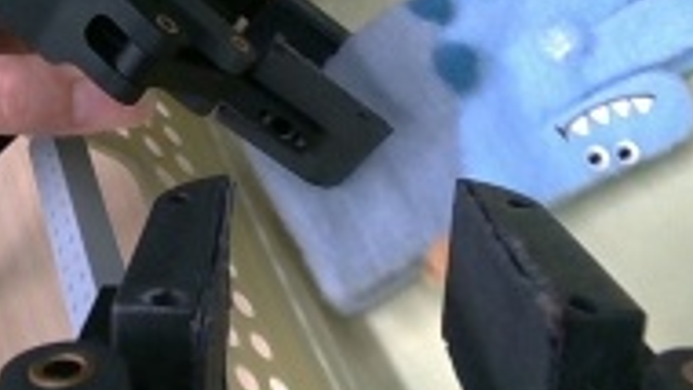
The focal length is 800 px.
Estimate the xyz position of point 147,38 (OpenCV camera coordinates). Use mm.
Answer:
(-40, -31, 154)

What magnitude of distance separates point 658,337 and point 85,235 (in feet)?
0.464

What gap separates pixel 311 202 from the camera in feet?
0.743

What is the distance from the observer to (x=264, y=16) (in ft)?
0.736

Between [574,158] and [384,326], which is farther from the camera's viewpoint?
[384,326]

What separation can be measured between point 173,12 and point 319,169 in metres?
0.061

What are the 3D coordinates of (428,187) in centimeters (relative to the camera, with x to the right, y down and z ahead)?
(2.1, -0.2, 21.6)

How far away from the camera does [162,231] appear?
8.3 centimetres

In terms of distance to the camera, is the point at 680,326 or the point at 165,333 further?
the point at 680,326

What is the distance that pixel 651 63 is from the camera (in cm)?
21.4

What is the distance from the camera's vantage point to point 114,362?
6.6cm

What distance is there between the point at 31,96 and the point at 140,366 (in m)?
0.123

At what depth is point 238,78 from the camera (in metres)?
0.186

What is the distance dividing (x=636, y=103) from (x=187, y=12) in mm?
115

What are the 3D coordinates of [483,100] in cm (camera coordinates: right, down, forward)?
(3.6, -2.6, 22.1)

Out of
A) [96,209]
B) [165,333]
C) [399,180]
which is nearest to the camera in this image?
[165,333]

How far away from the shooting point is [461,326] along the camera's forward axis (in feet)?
0.330

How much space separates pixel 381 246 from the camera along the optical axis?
0.712ft

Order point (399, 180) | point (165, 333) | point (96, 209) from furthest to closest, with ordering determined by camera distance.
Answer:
point (399, 180) > point (96, 209) > point (165, 333)

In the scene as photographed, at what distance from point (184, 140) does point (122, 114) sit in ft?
0.251

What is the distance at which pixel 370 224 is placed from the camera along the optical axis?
21.8cm

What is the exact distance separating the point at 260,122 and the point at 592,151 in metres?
0.084

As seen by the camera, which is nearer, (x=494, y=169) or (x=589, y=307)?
(x=589, y=307)
